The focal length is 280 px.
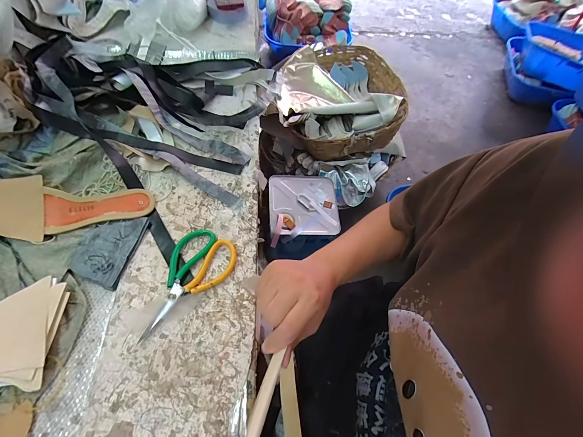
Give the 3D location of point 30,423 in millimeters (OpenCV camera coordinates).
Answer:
(-331, 260, 351)

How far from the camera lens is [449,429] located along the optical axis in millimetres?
223

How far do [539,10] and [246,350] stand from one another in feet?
8.26

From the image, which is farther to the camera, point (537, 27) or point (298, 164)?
point (537, 27)

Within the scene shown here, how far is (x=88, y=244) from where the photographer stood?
1.506 ft

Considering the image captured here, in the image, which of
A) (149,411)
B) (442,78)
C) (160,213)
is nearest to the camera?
(149,411)

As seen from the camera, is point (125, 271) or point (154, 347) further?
point (125, 271)

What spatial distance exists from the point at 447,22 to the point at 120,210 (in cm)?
266.7

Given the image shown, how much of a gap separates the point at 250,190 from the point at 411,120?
1.53m

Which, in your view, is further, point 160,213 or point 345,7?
point 345,7

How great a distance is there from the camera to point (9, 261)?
429 millimetres

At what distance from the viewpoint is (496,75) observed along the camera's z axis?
181.2 centimetres

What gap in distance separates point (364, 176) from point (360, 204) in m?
0.12

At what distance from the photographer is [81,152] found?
1.737ft

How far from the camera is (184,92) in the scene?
641mm

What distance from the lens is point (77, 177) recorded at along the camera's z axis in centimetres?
52.6

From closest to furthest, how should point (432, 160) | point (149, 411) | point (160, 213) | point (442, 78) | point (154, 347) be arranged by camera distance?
point (149, 411)
point (154, 347)
point (160, 213)
point (432, 160)
point (442, 78)

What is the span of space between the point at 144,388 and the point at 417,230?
0.43 m

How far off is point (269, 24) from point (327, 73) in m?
1.04

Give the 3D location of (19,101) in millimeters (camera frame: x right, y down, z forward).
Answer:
(-529, -228, 539)

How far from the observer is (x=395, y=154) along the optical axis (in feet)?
4.40

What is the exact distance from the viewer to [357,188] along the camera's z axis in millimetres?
1193

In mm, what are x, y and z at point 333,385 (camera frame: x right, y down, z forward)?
(64, 255, 422)
